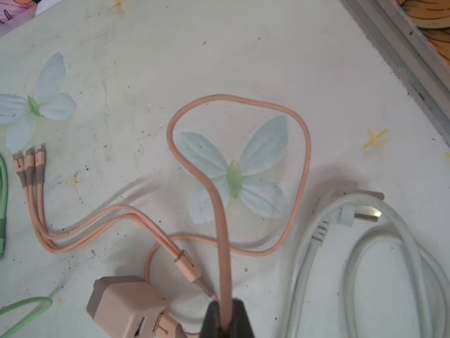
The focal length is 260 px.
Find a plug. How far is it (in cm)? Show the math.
Location: (126, 306)
Edge pixels: (97, 279), (155, 333)
Span in the image = √((155 − 97)² + (333 − 279)²) = 79 px
Physical span ≈ 5.8 cm
Distance = focal length × physical span ÷ span in the image = 260 × 5.8 ÷ 79 = 19.1 cm
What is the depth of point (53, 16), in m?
0.32
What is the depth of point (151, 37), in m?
0.28
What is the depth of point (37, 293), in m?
0.24
